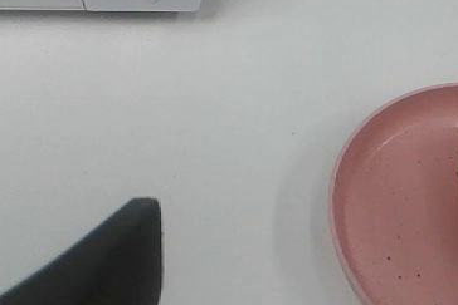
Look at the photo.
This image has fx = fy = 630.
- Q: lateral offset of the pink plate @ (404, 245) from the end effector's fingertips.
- Right 4.7 centimeters.
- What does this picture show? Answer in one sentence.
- A white surface with part of a round pink dish at the right, the edge of a light grey object at the top left, and a dark gripper finger at the bottom left.
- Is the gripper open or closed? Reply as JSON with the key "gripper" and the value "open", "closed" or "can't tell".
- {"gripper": "can't tell"}
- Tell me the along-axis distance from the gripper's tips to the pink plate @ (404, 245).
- About 21.4 centimeters.
